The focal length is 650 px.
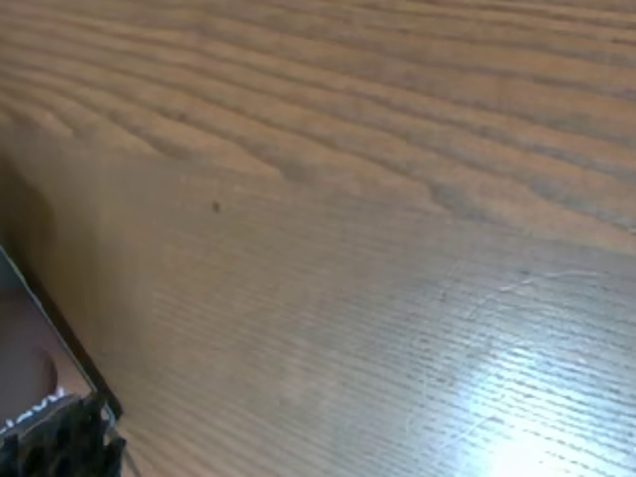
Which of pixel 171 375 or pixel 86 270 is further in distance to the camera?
pixel 86 270

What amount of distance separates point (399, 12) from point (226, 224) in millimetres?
142

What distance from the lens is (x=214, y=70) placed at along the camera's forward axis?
34.3cm

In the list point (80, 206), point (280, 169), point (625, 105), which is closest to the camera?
point (625, 105)

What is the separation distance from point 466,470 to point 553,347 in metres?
0.070

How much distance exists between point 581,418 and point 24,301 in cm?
34.2

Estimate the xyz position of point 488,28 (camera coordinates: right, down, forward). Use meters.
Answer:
(0.072, -0.088, 0.259)

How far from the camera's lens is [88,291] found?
41.2 centimetres

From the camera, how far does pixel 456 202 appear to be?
10.79 inches

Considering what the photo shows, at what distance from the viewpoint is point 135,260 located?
0.387 meters

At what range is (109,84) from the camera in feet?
1.273

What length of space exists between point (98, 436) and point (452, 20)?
0.226m

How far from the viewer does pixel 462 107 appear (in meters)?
0.269

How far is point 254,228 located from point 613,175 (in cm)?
17.8

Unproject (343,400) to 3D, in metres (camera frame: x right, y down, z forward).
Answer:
(0.014, 0.078, 0.315)

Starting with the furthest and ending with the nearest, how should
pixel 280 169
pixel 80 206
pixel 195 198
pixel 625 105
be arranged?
pixel 80 206
pixel 195 198
pixel 280 169
pixel 625 105

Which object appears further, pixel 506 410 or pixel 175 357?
pixel 175 357

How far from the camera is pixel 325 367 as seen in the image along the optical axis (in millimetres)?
320

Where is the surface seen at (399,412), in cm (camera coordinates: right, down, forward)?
(3.8, 8.0, 29.9)

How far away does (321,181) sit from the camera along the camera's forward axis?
1.023 ft

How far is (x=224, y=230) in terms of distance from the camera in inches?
13.71

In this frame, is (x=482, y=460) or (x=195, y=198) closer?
(x=482, y=460)

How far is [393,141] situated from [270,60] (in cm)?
8.1
